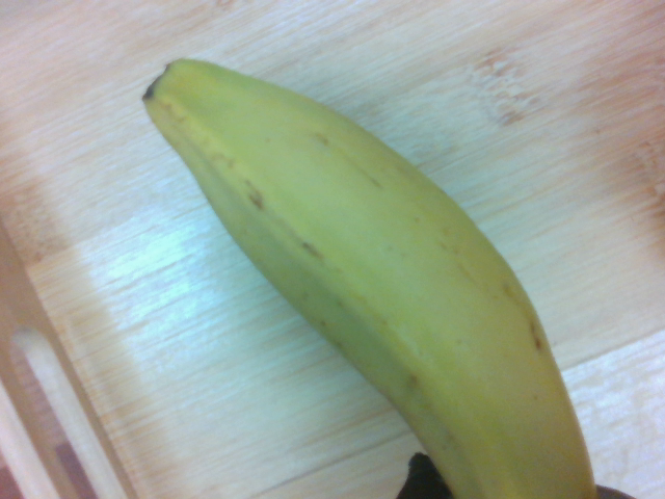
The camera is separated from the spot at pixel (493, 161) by 172 millimeters.
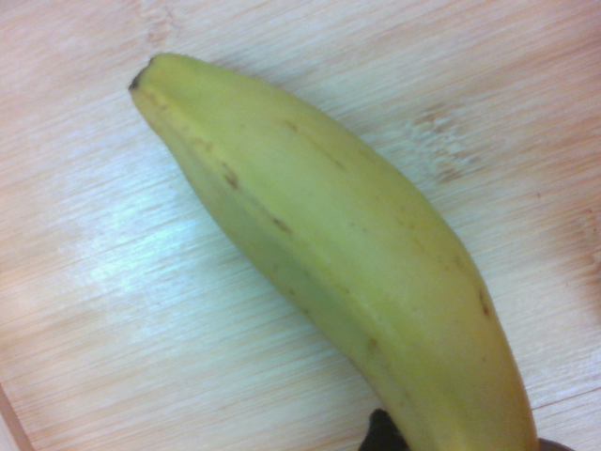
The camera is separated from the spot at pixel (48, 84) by 153 millimeters.
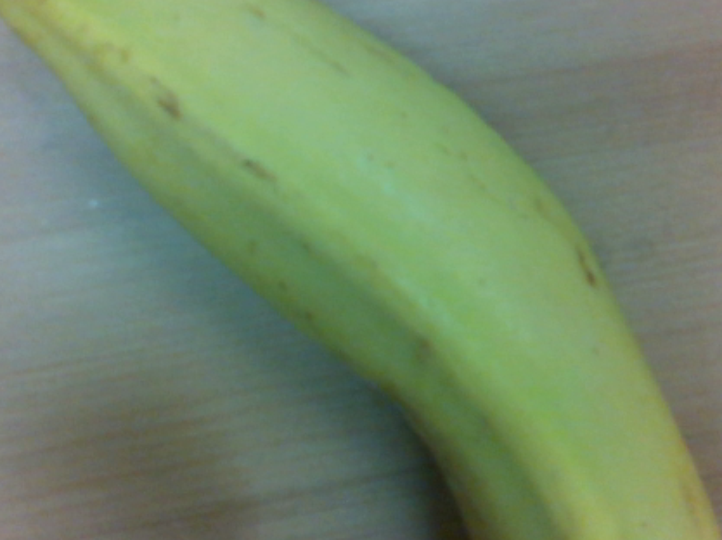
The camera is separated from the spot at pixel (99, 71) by 115 millimeters.
